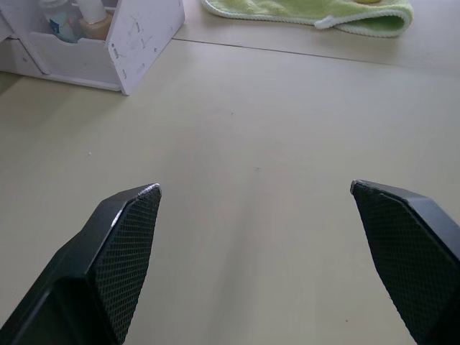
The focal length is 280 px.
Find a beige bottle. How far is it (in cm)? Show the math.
Location: (96, 21)
Endpoints: (80, 20), (111, 20)
Size in the image = 111 - 80 = 31 px
Real size ≈ 3.2 cm
Distance from the camera = focal length × real size / size in the image = 280 × 3.2 / 31 = 28.9 cm
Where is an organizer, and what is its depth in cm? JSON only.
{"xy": [112, 64], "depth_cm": 30.4}
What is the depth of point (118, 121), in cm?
31.0
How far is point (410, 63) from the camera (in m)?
0.349
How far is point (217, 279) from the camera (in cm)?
20.6
